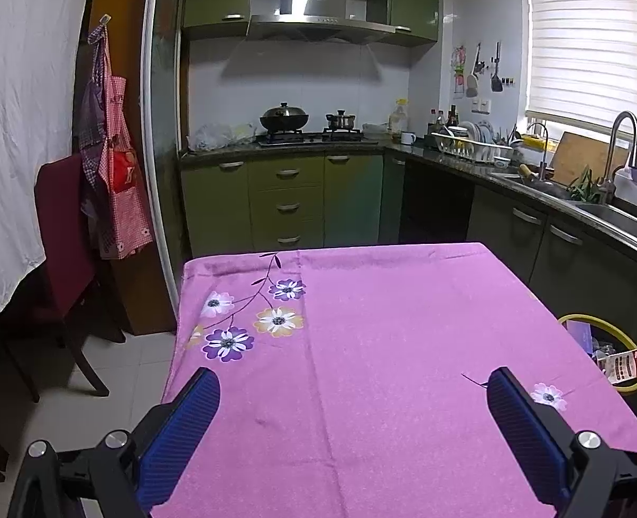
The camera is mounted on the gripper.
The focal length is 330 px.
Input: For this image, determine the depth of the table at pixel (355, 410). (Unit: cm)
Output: 32.4 centimeters.
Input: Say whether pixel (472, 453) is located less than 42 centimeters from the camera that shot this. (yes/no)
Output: Yes.
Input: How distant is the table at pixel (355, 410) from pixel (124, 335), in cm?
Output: 164.1 centimeters.
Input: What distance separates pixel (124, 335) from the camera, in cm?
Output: 151.3 centimeters.
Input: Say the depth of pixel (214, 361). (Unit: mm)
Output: 397 millimeters.
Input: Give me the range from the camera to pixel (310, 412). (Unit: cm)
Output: 32.4 centimeters.
